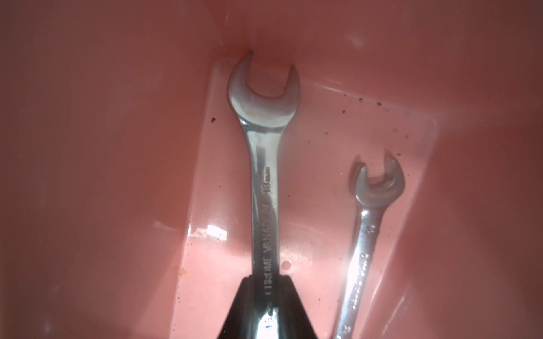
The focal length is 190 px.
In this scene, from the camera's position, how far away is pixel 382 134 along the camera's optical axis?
111 mm

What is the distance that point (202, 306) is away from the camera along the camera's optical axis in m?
0.13

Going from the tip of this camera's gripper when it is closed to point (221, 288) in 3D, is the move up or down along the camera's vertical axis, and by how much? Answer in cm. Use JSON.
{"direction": "down", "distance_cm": 2.4}

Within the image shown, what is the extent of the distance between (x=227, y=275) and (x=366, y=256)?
93mm

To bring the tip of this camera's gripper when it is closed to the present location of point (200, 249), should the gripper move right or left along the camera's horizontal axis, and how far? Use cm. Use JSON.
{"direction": "left", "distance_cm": 4.4}

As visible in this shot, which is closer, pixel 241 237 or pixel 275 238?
pixel 275 238

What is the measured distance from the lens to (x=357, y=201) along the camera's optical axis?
4.69 inches

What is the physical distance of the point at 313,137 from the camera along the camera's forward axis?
0.11 m

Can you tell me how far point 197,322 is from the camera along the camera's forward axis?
0.437 feet

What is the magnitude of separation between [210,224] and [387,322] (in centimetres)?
13.1

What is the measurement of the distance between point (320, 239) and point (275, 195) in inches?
2.36

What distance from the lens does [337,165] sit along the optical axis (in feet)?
0.38

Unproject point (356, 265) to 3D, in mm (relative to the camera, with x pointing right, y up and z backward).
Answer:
(59, -59, -127)

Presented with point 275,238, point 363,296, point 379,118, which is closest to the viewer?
point 275,238

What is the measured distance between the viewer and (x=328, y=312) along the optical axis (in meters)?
0.14

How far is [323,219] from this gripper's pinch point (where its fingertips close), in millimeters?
49

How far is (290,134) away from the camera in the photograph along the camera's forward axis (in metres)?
0.11

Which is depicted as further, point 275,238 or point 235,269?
point 235,269

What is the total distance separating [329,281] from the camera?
0.13 metres

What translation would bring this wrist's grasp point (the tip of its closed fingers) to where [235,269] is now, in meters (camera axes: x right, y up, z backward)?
(-0.022, -0.011, -0.031)

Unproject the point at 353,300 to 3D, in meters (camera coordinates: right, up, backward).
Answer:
(0.060, -0.085, -0.132)

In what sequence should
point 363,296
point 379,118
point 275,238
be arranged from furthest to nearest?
point 363,296, point 379,118, point 275,238

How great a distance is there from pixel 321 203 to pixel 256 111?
6.7cm

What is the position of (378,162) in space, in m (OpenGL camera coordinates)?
(0.066, 0.005, -0.115)

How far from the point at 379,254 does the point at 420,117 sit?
0.277ft

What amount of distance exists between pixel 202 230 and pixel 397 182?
0.411 ft
